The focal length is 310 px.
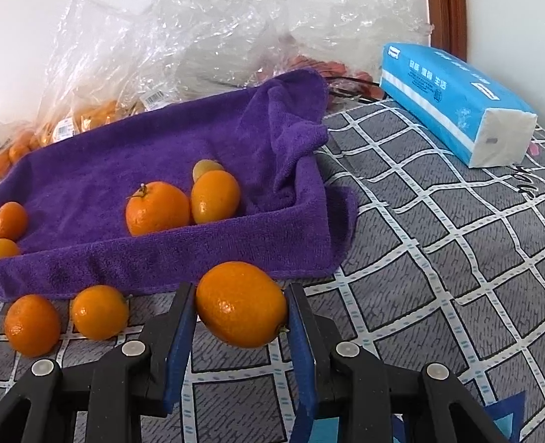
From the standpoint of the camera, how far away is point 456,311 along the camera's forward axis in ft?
0.38

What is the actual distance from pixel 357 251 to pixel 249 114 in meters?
0.18

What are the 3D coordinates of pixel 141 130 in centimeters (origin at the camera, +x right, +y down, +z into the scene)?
(-14.3, -10.0, 30.4)

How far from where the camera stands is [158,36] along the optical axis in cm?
30.9

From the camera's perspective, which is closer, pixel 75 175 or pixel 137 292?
pixel 137 292

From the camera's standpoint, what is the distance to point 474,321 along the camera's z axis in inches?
4.72

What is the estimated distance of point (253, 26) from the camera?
0.27 meters

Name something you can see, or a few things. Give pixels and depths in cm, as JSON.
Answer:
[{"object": "grey checked cloth", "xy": [483, 273], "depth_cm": 13.8}, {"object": "blue tissue pack", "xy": [453, 102], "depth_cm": 19.7}]

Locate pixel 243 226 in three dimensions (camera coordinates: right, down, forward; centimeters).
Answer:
(-1.4, 0.2, 15.1)

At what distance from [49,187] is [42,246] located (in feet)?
0.37

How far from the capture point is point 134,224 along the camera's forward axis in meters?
0.17

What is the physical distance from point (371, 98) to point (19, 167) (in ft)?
1.40

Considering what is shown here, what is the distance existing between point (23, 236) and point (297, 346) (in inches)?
10.97

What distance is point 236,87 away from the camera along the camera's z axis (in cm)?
34.4

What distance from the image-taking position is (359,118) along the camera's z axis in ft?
0.89

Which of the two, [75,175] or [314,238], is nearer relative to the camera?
[314,238]

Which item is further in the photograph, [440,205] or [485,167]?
[485,167]

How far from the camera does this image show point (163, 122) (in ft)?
0.99
